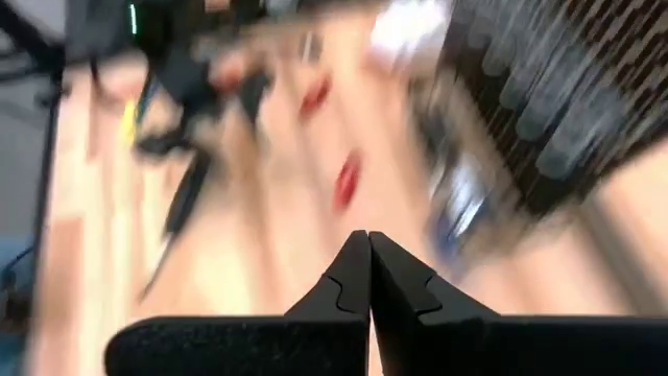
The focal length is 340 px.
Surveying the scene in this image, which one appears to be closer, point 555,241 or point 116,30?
point 555,241

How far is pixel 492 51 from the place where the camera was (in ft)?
1.337

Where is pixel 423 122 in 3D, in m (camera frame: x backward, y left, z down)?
(-0.529, -0.139, -0.108)

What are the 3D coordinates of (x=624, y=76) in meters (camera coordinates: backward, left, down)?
(-0.257, -0.224, -0.089)

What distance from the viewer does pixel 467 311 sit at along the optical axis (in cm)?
5.9

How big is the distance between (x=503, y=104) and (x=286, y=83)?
35.3 cm

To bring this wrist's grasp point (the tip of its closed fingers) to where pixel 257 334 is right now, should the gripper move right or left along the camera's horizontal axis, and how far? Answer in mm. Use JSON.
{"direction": "left", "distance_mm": 18}

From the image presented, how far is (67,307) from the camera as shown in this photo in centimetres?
43.8

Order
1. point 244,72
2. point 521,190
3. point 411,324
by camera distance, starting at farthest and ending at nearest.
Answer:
point 244,72
point 521,190
point 411,324

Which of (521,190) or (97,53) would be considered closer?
(521,190)

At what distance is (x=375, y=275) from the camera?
0.082 m

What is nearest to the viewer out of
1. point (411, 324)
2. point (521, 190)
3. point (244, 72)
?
point (411, 324)

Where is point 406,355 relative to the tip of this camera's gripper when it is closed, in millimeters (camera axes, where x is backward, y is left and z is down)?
(45, -3, 13)

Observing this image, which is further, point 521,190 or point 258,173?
point 258,173

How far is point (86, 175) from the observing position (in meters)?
0.524

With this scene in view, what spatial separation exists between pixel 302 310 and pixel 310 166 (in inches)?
18.17

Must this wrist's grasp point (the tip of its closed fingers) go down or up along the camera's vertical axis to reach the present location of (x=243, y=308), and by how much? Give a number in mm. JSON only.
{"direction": "down", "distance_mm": 131}

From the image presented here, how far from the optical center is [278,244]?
46.5 centimetres

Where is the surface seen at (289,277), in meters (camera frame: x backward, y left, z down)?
(-0.445, 0.060, 0.113)

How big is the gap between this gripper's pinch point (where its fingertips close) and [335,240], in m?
0.359

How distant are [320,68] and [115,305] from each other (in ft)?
1.581

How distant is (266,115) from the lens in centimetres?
56.1

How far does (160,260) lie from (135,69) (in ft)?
1.243

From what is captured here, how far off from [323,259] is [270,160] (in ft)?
0.582

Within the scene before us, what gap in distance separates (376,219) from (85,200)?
0.439 m

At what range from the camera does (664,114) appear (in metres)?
0.240

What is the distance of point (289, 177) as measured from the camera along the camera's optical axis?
20.09 inches
